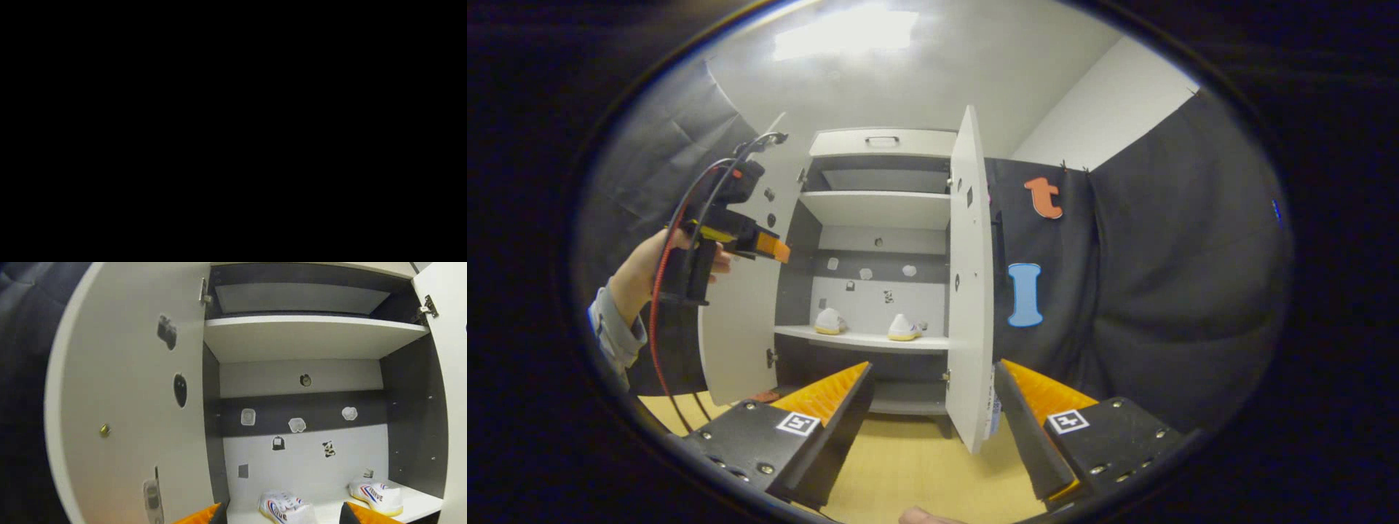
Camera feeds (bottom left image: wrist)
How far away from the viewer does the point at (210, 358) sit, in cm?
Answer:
50.4 cm
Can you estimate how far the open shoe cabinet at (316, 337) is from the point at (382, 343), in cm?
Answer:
17.1 cm
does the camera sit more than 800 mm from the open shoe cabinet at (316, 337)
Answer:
no
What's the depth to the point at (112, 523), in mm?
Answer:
90 mm
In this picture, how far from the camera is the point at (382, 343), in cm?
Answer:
42.1 cm
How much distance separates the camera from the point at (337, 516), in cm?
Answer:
35.3 cm
